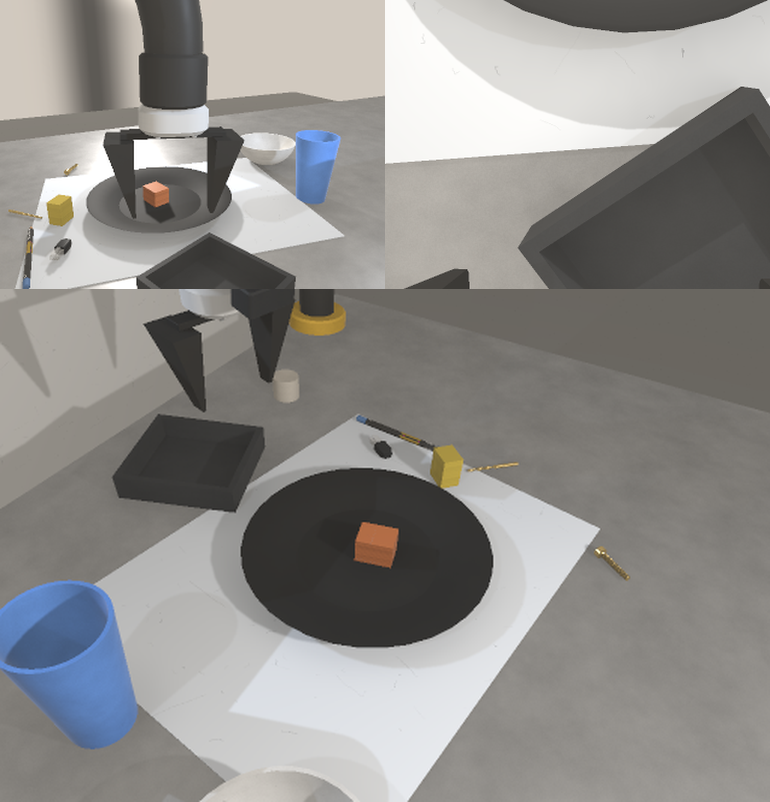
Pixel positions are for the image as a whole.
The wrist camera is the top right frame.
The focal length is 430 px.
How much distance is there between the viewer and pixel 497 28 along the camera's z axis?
0.199 meters

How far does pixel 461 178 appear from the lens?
215 mm

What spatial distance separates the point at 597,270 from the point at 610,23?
11.6cm

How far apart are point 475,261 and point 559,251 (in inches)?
1.83

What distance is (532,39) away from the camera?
0.198 m

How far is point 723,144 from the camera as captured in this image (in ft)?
0.634

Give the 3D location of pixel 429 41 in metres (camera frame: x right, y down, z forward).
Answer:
(-0.067, -0.047, 0.204)

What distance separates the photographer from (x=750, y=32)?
18.7cm

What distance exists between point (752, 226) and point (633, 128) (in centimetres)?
7.3

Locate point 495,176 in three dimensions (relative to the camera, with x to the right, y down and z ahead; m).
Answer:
(-0.040, 0.016, 0.213)

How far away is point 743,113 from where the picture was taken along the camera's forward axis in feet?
0.547

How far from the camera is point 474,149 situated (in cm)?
21.0

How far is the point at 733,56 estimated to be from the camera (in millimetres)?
189

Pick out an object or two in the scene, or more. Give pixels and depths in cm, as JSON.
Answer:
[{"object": "tray", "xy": [698, 239], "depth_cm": 20.2}]
